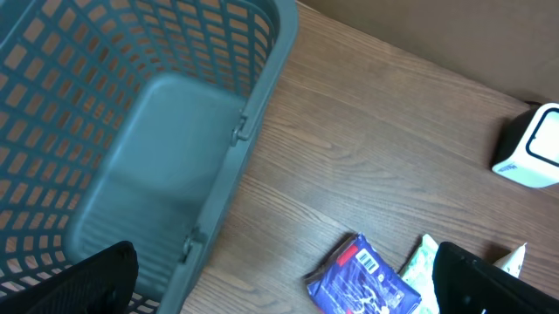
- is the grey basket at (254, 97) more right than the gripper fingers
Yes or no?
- no
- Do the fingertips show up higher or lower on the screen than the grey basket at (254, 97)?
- lower
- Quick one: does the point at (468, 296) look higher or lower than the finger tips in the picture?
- lower
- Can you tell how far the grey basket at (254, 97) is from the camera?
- 24.1 centimetres
